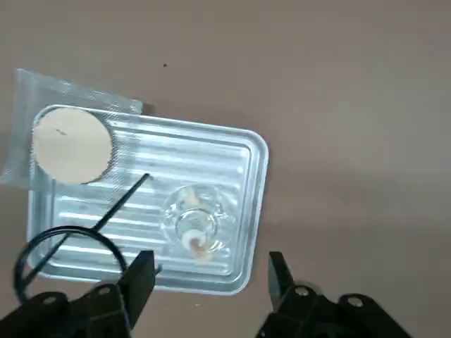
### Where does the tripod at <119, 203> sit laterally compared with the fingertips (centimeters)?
11.9 centimeters to the left

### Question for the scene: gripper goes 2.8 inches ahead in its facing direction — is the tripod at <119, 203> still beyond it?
Yes

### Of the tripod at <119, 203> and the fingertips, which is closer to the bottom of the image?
The fingertips

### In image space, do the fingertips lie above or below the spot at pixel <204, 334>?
Above

